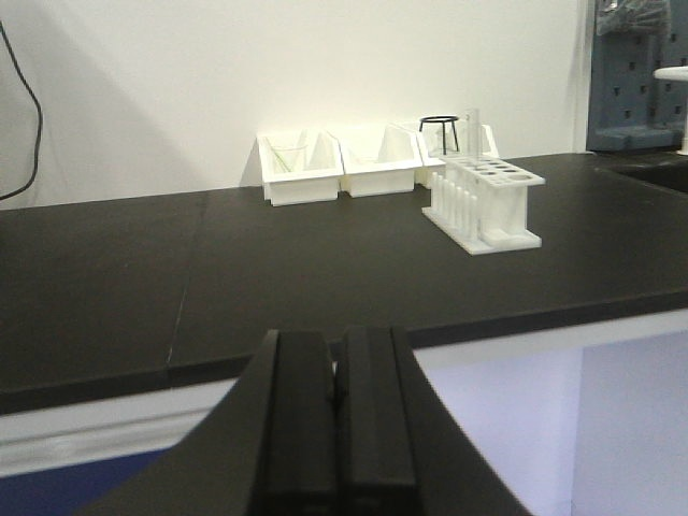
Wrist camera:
How far is the spot at pixel x=200, y=102 located from the spot at pixel x=553, y=305 (centimeters)?
86.6 cm.
How long would a straight line from the spot at pixel x=114, y=139 to the spot at pixel x=130, y=198 be (centimeters)?
13.1 cm.
In this picture, how far from the camera is the spot at pixel x=553, y=305 (centimeters)?
56.7 cm.
Please verify whether the lens is less than 55 cm from the spot at pixel x=200, y=102.
No.
How far away does the spot at pixel x=130, y=198 sit from the point where this was shot (centimeters)?
117.9 cm.
Is it the spot at pixel x=73, y=321 or the spot at pixel x=141, y=17 that's farther from the camera?
The spot at pixel x=141, y=17.
From the viewpoint of this shot, is the spot at pixel x=114, y=139 under 200 cm away?
Yes.
